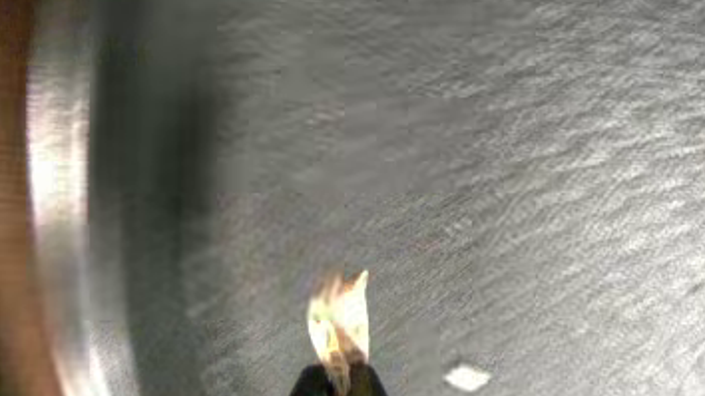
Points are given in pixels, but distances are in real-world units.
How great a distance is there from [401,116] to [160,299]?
0.167 feet

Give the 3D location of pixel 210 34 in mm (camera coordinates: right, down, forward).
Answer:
(-20, -23, 89)

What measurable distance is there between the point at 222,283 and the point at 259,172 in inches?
0.86

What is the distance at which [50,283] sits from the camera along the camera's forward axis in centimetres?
11.0

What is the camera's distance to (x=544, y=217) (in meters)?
0.100

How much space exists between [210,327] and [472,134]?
2.18 inches

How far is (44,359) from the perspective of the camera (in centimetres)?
11.8

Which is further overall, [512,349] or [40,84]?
[512,349]

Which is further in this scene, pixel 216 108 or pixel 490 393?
pixel 490 393

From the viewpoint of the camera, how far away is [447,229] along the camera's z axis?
0.335ft

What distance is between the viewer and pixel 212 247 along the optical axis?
105 mm

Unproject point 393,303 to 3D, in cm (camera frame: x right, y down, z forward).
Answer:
(0.7, 1.7, 10.8)

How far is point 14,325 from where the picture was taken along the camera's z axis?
0.380 ft

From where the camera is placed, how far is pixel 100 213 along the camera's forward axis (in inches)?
3.91

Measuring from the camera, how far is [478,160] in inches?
3.80

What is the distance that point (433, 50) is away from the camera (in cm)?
8.9

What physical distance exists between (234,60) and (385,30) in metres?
0.022

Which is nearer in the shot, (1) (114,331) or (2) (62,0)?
(2) (62,0)

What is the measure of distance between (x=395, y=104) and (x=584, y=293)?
4.5 cm

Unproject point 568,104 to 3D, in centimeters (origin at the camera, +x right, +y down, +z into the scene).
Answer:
(3.1, -1.3, 9.1)

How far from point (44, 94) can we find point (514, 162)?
0.069 m
